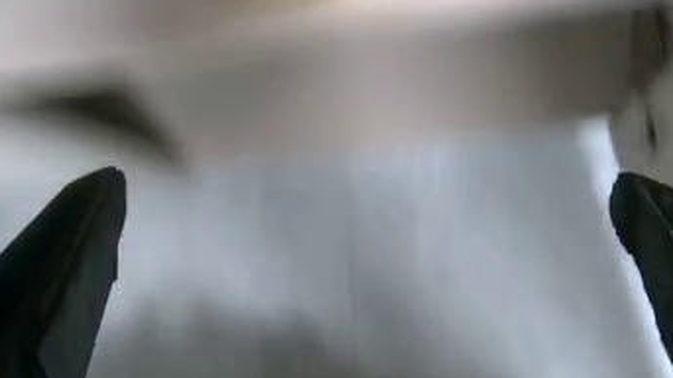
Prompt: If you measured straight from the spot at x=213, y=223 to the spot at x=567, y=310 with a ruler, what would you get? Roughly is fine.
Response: Looks like 39cm.

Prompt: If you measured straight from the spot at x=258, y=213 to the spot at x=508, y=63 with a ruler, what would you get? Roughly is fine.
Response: Looks like 32cm.

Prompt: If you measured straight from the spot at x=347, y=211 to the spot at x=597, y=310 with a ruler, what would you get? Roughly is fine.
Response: Looks like 27cm.

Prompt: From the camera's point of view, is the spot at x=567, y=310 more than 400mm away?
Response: Yes

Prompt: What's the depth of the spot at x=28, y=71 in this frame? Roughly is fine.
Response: Depth: 34cm.

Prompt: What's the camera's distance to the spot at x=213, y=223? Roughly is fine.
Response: The depth is 73cm.

